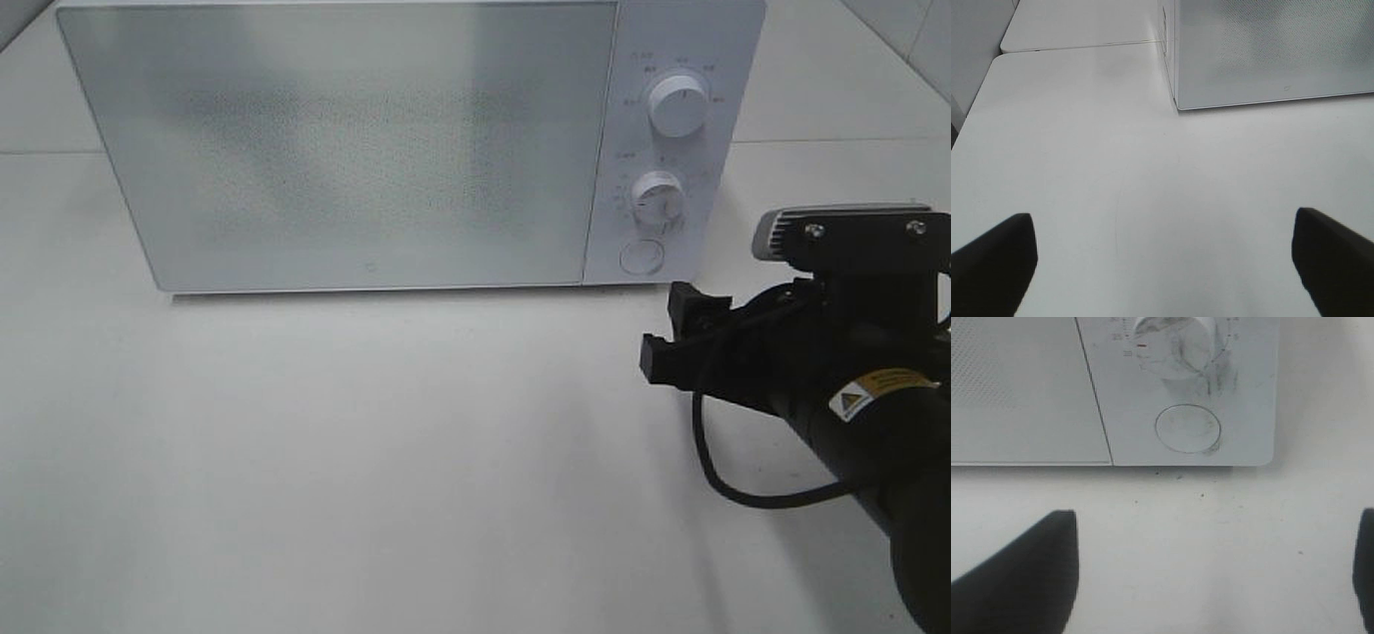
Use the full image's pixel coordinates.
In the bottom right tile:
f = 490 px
do i go right to grab the round door button at pixel (1188, 428)?
no
Which gripper-frame move puts the fingers right at the timer knob at pixel (1176, 333)? Report lengths in cm. Roughly is fine.
left 2 cm, up 3 cm, forward 11 cm
Going 6 cm along the direction the fingers point: short of the round door button at pixel (1188, 428) still?
yes
